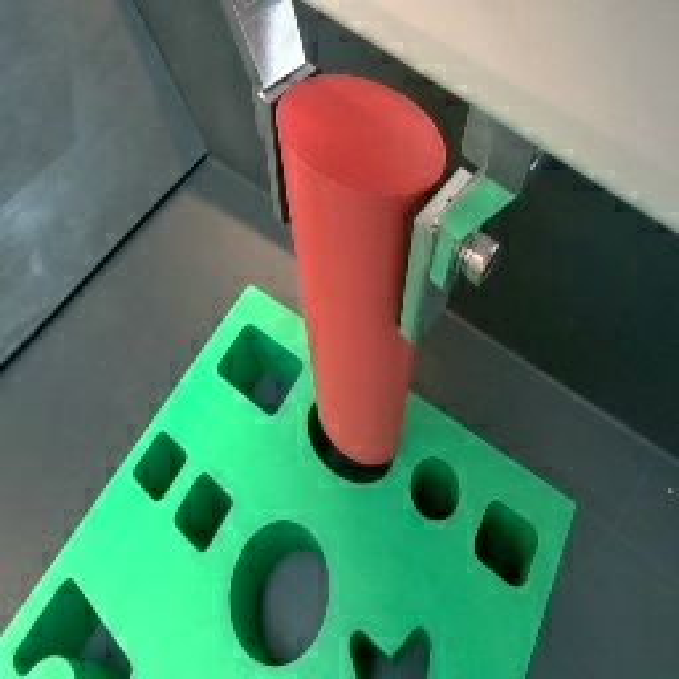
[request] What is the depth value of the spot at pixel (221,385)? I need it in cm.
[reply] 27.1
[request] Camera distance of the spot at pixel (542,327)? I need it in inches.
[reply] 10.8
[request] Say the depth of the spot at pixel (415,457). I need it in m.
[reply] 0.233
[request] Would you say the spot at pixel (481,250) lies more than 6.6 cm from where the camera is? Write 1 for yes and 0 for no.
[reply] 1
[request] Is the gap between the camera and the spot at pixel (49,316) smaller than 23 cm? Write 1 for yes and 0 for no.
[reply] 0
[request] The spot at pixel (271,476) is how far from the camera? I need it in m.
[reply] 0.240
